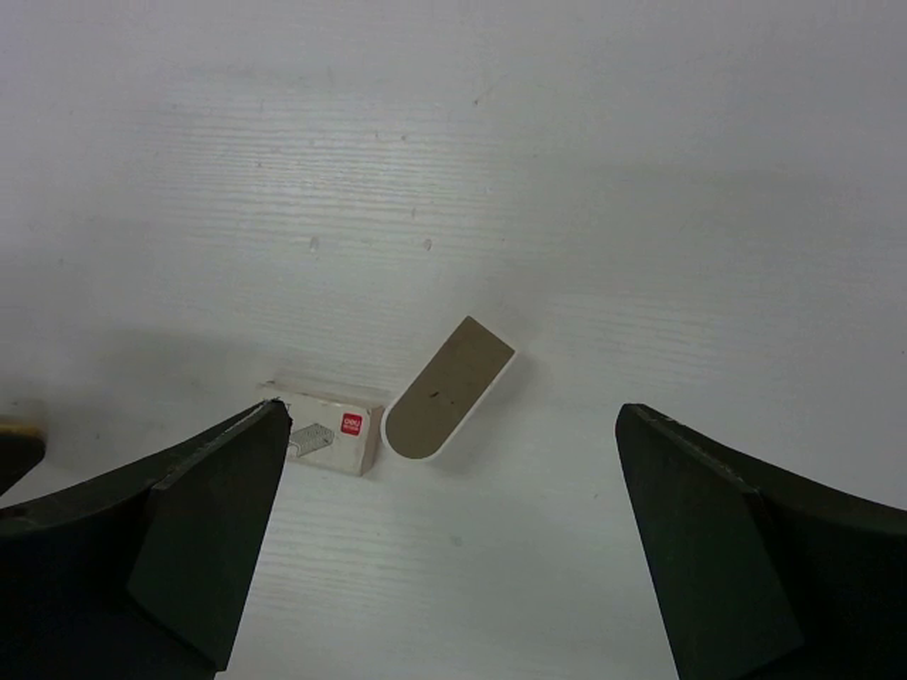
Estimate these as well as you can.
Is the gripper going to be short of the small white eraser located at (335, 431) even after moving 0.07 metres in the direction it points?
no
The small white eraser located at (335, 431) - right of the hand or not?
no
